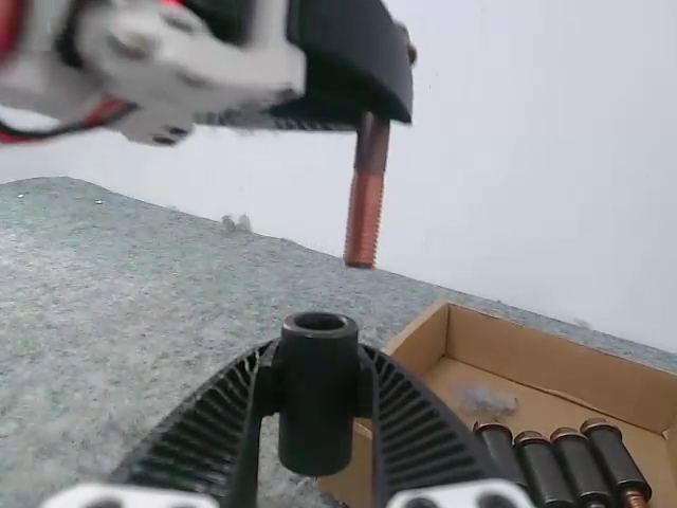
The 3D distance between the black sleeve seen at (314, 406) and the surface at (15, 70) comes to 8 centimetres.
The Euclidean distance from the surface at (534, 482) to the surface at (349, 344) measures 15 centimetres.
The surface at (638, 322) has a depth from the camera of 40 centimetres.
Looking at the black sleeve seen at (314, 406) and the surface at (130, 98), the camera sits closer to the surface at (130, 98).
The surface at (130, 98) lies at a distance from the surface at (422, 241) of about 40 centimetres.
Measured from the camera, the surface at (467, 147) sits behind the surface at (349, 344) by 31 centimetres.
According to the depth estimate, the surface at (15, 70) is 6 centimetres from the camera.
